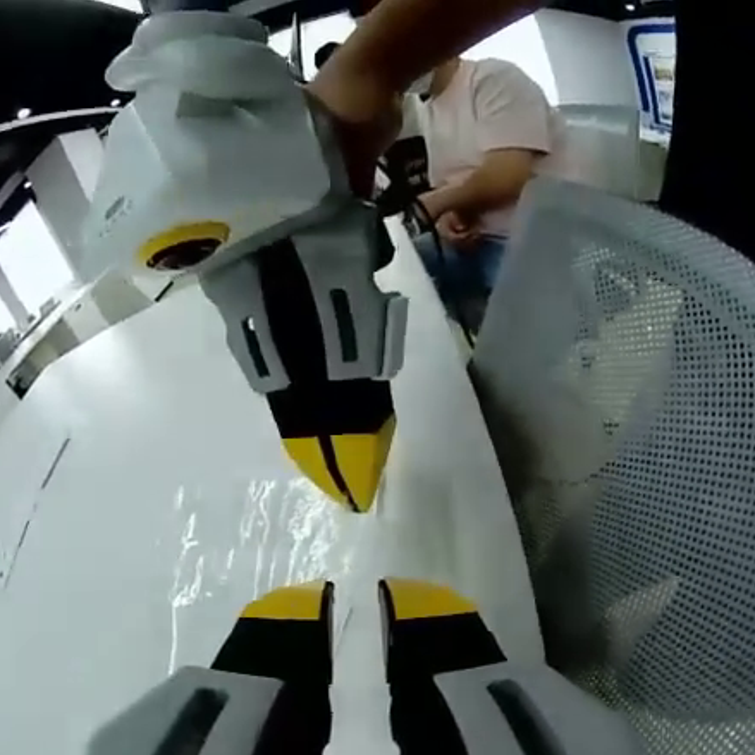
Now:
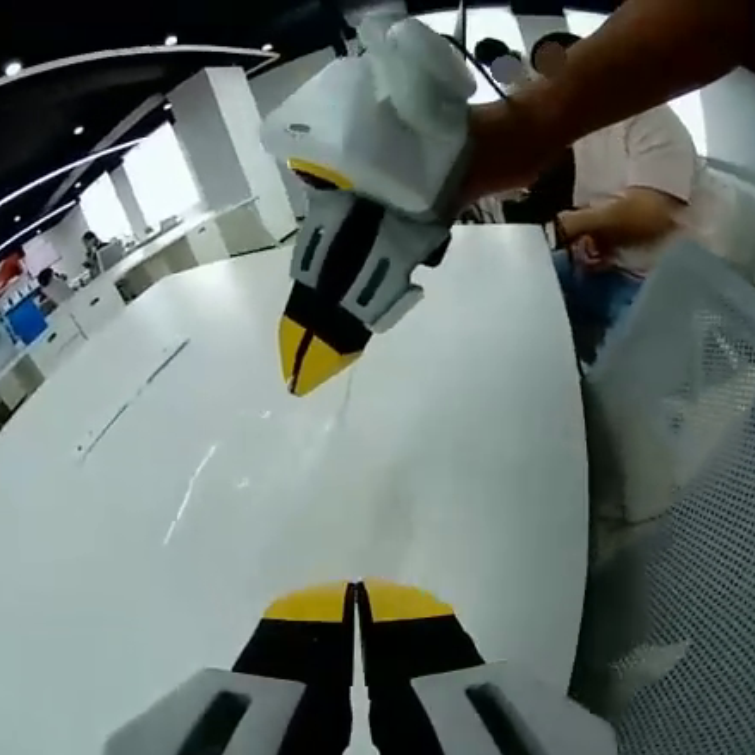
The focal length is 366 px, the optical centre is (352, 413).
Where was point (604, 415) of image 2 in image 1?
[503, 387]
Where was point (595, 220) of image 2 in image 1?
[456, 194]
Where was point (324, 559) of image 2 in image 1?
hidden
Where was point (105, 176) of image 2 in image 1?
out of view
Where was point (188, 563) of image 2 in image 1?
[121, 668]
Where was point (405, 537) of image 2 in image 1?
hidden
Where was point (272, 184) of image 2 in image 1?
hidden
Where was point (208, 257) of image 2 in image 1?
[88, 332]
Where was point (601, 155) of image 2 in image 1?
[450, 130]
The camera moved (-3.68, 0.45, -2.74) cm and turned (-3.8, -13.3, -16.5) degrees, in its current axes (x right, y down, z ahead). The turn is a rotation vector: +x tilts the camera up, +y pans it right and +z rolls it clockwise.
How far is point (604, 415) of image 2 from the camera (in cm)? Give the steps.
In image 1: (503, 387)
Lens distortion: too large to triangulate
Depth by eye ≈ 24.8 cm
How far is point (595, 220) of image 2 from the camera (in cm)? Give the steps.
In image 1: (456, 194)
Lens distortion: too large to triangulate
Depth by eye ≈ 62.0 cm
